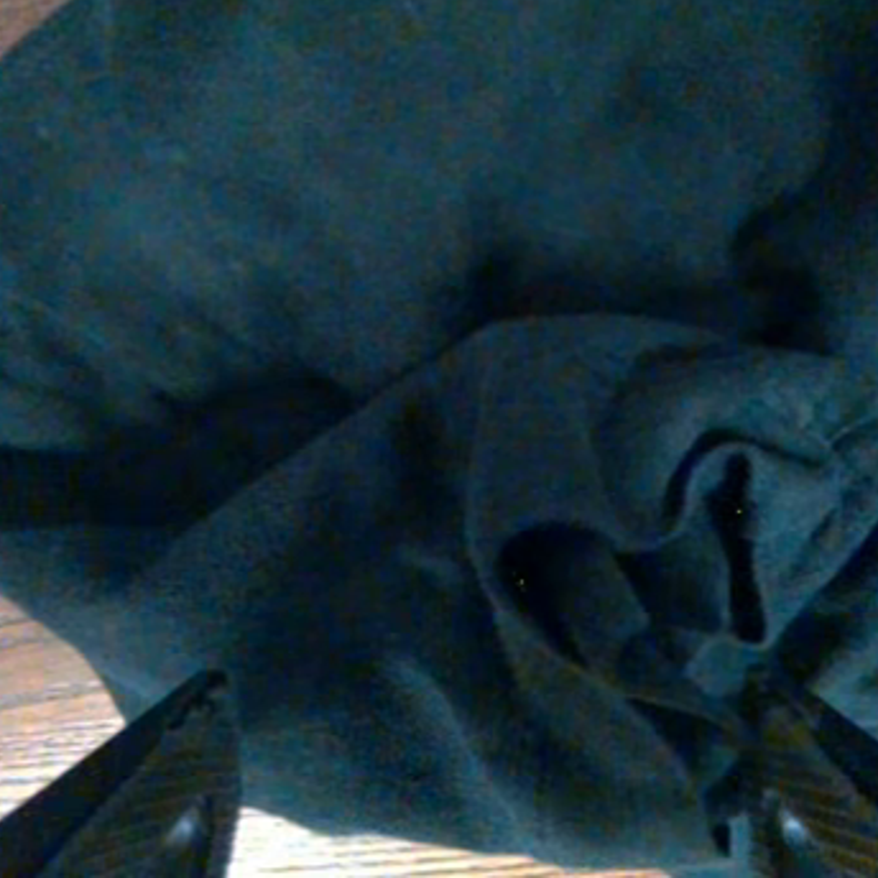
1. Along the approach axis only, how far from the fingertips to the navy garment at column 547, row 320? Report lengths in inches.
1.2 inches
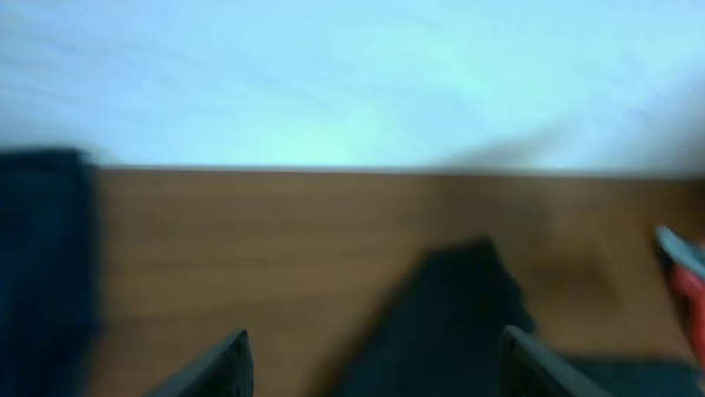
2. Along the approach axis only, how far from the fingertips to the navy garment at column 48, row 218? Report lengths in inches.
7.1 inches
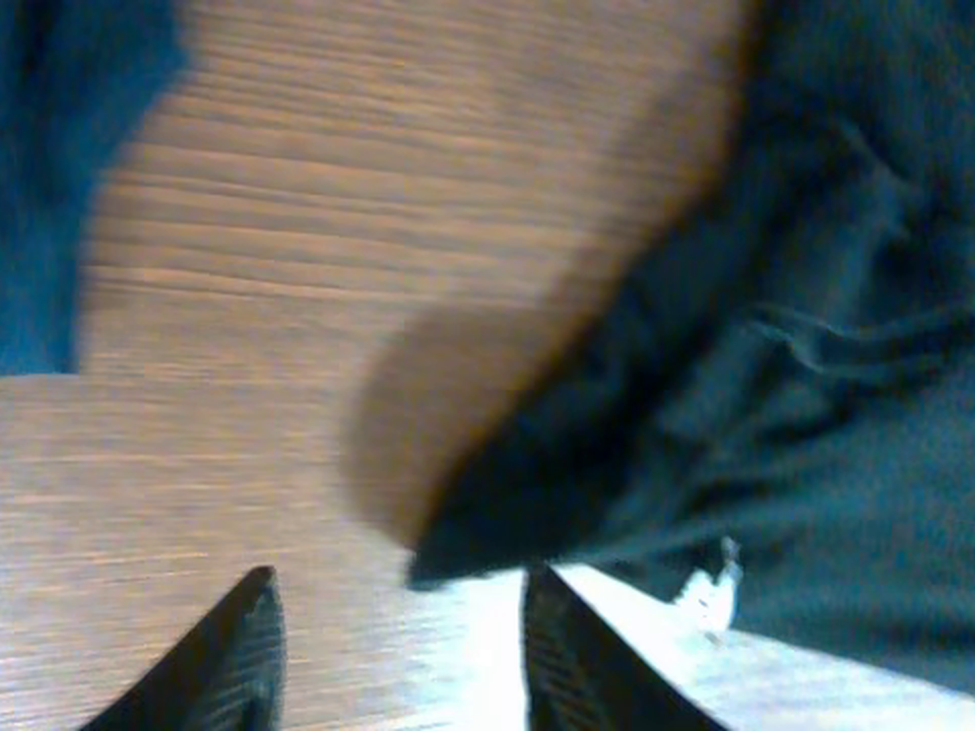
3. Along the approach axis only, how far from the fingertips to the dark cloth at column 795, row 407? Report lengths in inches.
4.6 inches
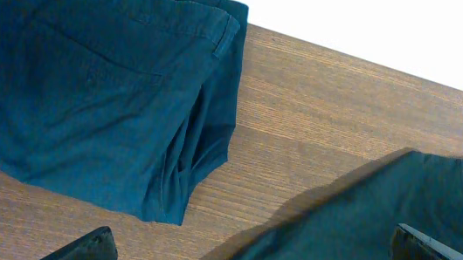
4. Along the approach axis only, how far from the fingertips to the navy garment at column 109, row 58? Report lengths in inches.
8.7 inches
